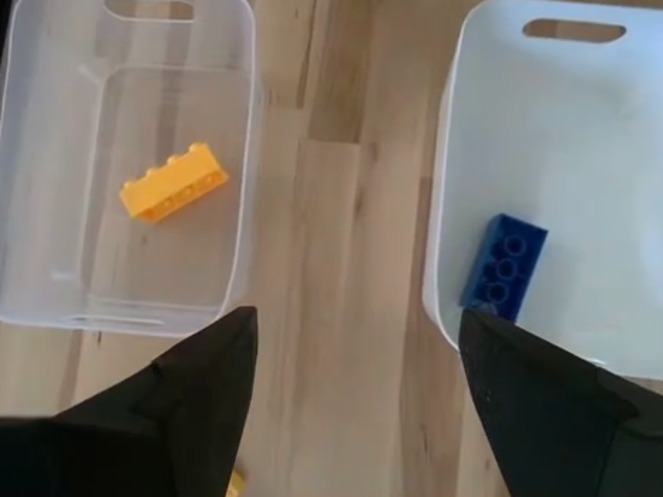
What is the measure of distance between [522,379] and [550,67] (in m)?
0.286

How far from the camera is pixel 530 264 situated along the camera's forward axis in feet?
0.949

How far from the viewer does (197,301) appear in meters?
0.318

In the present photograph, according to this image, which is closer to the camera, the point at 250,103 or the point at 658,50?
the point at 658,50

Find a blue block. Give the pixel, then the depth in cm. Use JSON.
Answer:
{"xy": [502, 264], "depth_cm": 29.6}

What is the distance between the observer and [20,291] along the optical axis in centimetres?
32.1

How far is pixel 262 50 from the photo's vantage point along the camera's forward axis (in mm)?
336

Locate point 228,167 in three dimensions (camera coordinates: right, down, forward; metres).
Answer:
(-0.074, -0.058, 0.327)

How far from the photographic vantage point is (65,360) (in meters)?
0.316

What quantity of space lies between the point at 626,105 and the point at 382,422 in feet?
0.900

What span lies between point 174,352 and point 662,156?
31.9 cm

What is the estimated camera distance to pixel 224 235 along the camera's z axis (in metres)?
0.323

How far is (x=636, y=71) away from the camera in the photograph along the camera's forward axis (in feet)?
0.948

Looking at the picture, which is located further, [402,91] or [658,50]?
[402,91]

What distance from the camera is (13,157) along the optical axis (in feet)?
1.086

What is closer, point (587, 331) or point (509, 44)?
point (509, 44)

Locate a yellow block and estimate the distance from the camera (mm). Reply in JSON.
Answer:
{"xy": [171, 182], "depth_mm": 293}

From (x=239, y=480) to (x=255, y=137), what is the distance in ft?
0.775

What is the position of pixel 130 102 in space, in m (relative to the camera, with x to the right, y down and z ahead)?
(-0.147, -0.107, 0.333)
